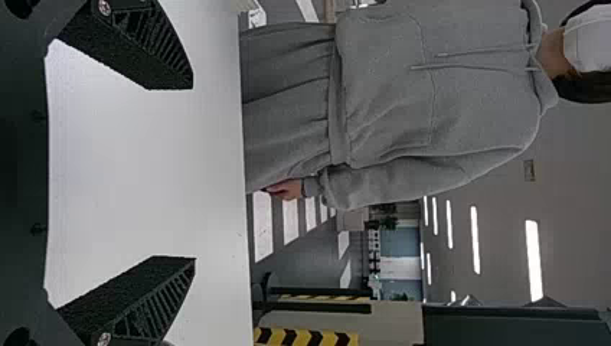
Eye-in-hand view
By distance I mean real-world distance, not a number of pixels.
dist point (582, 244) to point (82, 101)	362 cm
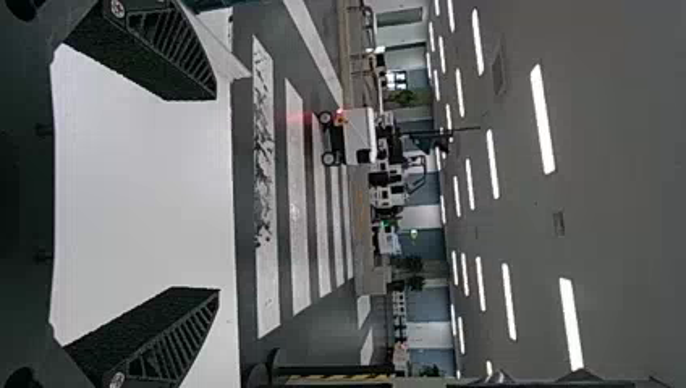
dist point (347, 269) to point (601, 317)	348 cm
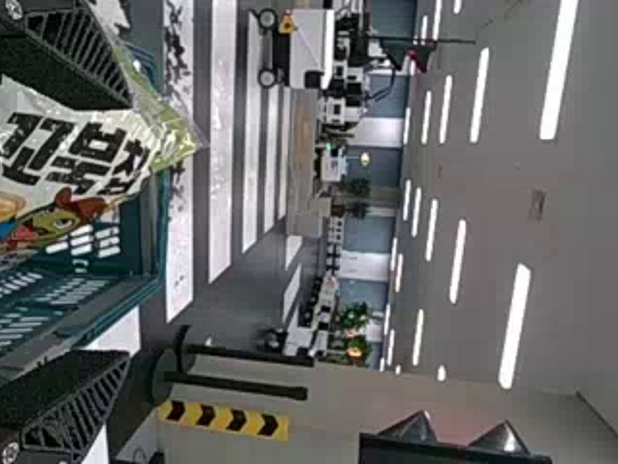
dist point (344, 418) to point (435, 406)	61 cm
